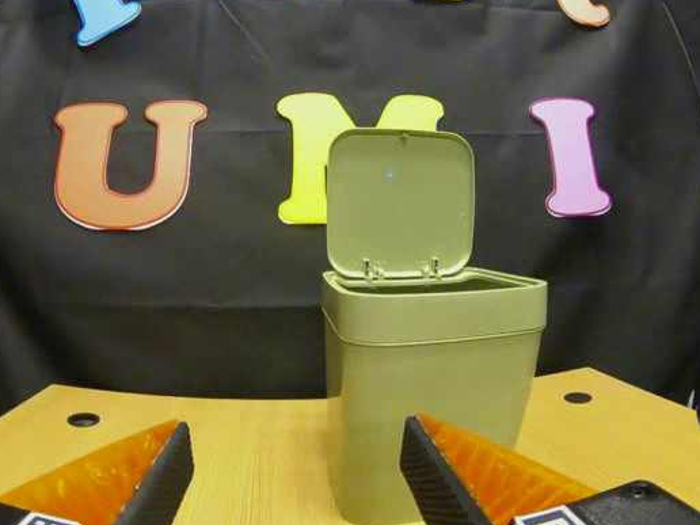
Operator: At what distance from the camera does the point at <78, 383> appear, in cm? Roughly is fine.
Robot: Approximately 67 cm.
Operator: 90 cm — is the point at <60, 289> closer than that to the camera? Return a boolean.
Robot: True
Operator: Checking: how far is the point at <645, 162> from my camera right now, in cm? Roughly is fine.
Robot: Approximately 78 cm.
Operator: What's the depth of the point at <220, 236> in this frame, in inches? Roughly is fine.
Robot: Approximately 29 in.
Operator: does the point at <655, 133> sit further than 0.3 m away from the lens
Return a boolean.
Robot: True
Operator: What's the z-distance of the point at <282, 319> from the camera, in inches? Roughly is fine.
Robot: Approximately 30 in.
